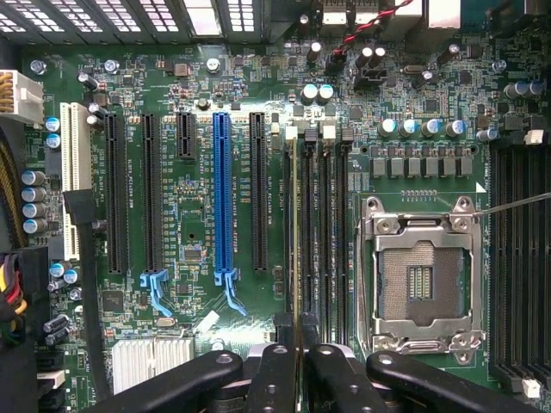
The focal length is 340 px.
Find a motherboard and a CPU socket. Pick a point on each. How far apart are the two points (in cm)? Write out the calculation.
Motherboard: pixel (281, 176), depth ≈ 20.0 cm
CPU socket: pixel (419, 303), depth ≈ 20.2 cm
Offset in the image plane ≈ 11.2 cm
Depth offset = 20.2 - 20.0 = 0.2 cm
Straight-line distance = sqrt(offset in the image plane^2 + depth offset^2) = sqrt(11.2^2 + 0.2^2) = 11.2 cm
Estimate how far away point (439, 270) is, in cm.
20.2
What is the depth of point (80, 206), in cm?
17.8
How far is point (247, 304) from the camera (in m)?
0.202
